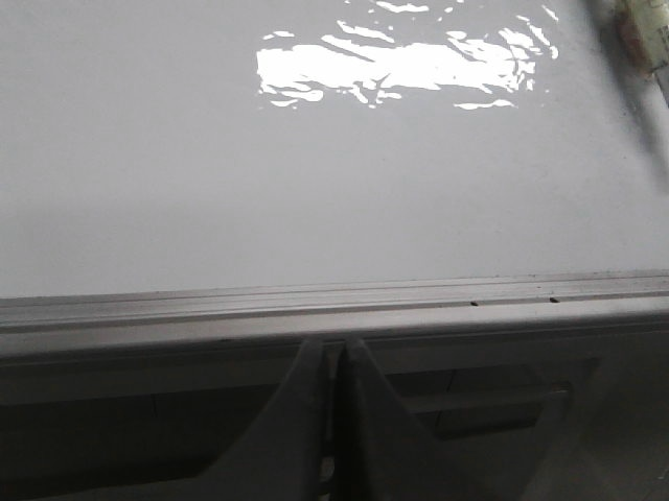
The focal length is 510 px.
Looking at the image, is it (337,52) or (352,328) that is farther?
(337,52)

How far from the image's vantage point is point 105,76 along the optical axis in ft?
0.61

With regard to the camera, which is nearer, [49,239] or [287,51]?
[49,239]

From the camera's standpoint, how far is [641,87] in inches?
8.83

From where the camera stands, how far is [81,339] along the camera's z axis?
0.14 meters

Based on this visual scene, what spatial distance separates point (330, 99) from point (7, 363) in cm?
13.6

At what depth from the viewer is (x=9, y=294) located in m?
0.17

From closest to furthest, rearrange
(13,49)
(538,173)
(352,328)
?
1. (352,328)
2. (13,49)
3. (538,173)

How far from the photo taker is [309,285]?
0.17m

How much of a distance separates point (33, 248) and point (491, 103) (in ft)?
0.58

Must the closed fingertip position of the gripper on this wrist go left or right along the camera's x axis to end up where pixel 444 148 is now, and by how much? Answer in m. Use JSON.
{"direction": "right", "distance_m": 0.044}

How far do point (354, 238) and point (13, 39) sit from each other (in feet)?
0.46

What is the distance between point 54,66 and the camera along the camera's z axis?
7.23 inches

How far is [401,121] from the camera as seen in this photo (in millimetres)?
203

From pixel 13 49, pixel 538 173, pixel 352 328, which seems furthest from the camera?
pixel 538 173

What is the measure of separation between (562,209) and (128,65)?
176 millimetres

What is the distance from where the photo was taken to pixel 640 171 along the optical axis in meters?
0.22

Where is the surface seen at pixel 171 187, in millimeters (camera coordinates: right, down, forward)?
(-58, -15, 184)

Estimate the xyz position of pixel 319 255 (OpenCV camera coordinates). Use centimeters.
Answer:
(-0.6, 0.9, 18.9)

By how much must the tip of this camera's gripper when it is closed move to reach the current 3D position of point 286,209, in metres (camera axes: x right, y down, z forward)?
(-0.017, -0.041, 0.074)

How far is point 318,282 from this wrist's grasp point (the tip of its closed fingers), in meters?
0.07

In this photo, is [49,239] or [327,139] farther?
[327,139]

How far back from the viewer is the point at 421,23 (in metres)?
0.21

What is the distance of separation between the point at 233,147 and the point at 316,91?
0.128ft

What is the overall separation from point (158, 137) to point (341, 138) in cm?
6.7

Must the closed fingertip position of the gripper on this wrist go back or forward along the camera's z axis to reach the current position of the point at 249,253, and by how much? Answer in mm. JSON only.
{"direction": "forward", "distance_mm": 69}

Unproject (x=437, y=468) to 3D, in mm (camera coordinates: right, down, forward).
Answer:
(13, 31, 68)
